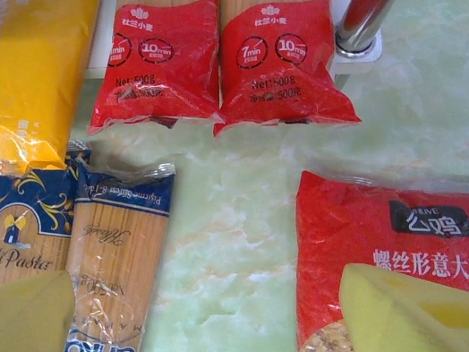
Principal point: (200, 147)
Compute the offset of the spaghetti packet from the fingertips (where they meet when closed) in the camera frame, x right, y down, z forward, in millimetres.
(-61, 35, 161)
